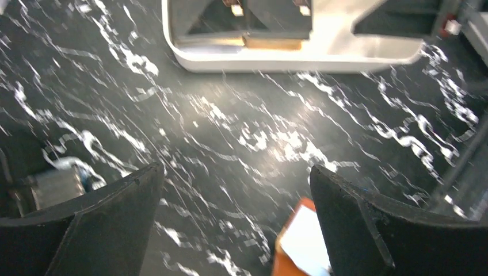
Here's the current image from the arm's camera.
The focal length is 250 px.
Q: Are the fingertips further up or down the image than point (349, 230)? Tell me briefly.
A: The fingertips are further up in the image.
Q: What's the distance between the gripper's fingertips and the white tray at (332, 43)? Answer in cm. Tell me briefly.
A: About 33.3 centimeters from the white tray at (332, 43).
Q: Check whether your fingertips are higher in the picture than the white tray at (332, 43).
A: No.
